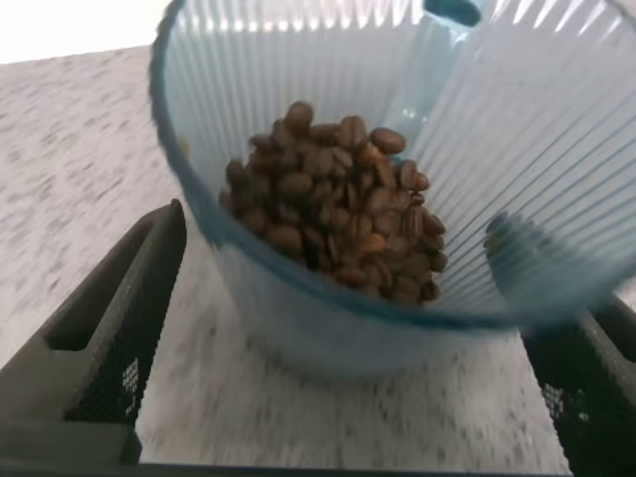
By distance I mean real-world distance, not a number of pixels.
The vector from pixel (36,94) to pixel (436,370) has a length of 21 cm.
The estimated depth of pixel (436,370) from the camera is 16 cm.
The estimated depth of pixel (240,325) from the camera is 15 cm.
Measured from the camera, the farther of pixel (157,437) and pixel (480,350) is pixel (480,350).
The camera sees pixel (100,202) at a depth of 17 cm.
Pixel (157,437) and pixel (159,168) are 11 cm apart.
